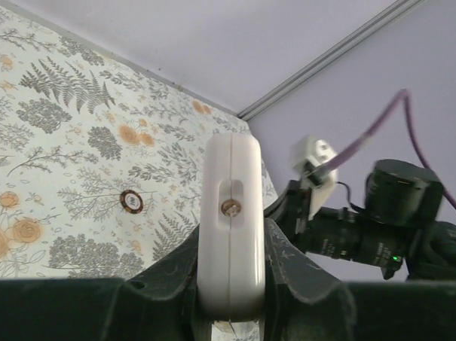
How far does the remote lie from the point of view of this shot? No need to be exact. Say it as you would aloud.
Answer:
eighty-eight millimetres
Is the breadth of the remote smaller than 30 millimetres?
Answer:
yes
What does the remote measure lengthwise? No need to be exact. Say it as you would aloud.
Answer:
fifty-three millimetres
